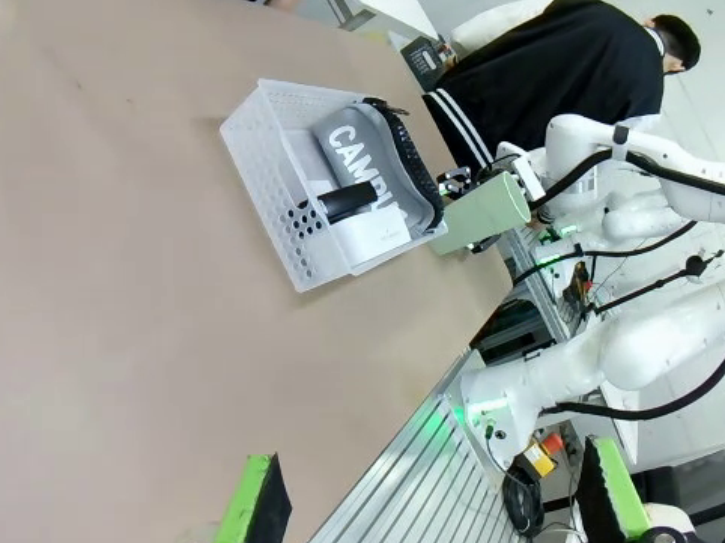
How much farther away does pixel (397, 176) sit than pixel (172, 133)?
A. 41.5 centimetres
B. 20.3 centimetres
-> B.
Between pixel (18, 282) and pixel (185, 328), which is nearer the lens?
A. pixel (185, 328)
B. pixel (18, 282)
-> B.
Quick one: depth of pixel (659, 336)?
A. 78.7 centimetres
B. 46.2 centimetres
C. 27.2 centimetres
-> A.
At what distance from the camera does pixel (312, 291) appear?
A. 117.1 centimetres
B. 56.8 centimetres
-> B.
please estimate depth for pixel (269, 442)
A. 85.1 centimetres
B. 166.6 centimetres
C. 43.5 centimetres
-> C.
